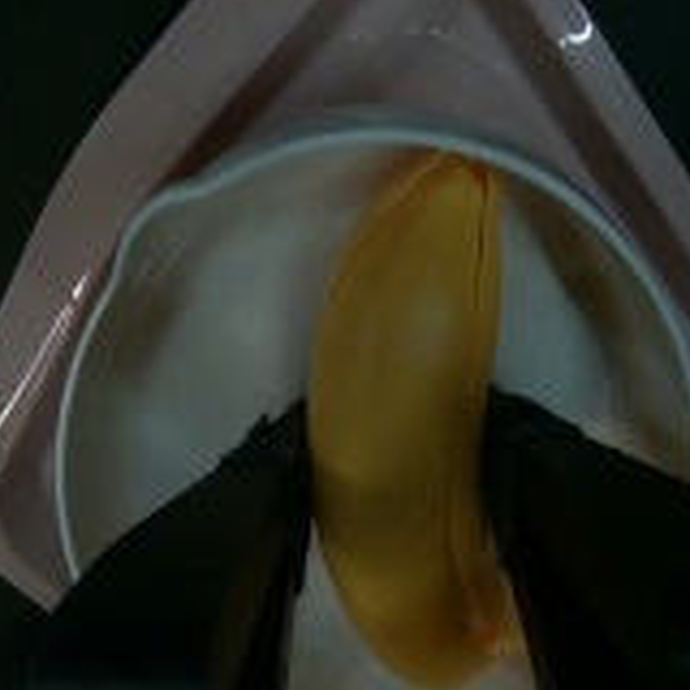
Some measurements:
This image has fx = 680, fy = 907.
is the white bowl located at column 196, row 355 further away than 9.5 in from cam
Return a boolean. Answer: False
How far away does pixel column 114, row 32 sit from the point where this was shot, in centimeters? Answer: 12.1 cm
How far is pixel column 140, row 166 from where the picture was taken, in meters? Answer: 0.118 m
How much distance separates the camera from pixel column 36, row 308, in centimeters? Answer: 12.7 cm
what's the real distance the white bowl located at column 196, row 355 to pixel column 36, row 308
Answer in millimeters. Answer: 30 mm
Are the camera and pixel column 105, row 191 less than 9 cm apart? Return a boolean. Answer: False
